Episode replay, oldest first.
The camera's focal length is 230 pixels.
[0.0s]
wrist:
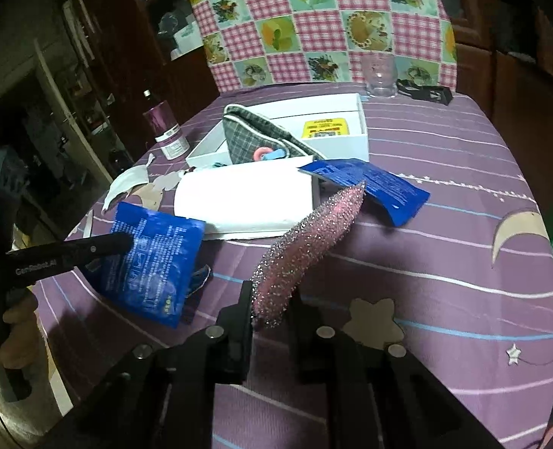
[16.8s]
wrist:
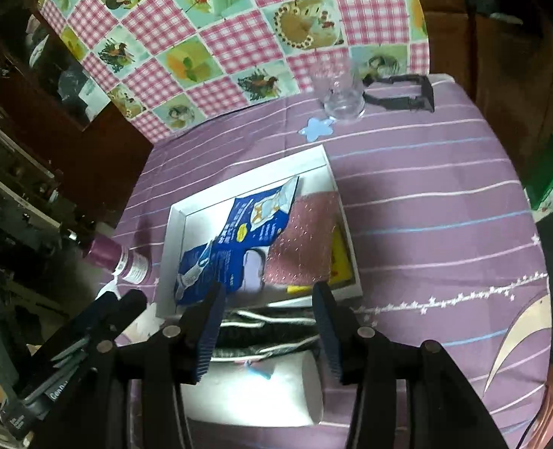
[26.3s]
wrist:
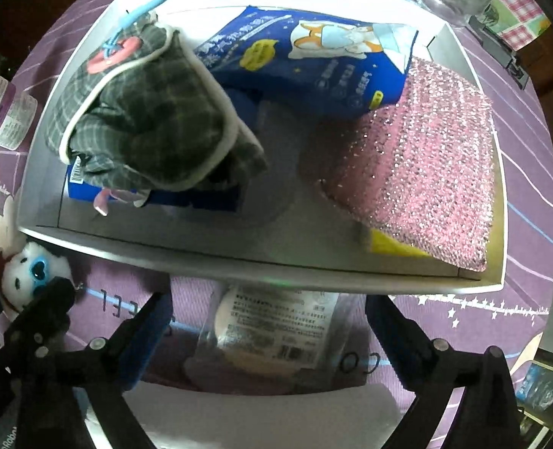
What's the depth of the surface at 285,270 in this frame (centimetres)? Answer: 9.9
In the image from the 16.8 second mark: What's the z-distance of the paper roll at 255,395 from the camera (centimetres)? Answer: 15.9
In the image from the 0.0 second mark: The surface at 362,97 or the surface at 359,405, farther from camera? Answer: surface at 362,97
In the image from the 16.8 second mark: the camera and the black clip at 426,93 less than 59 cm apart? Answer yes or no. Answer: Yes
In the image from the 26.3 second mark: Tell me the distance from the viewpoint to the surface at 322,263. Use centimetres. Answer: 10.3
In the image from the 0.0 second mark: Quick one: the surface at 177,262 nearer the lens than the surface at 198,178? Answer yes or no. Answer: Yes
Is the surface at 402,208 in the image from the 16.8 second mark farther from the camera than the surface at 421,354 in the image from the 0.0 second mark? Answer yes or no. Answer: Yes
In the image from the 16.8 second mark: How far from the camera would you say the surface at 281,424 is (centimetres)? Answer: 15.0
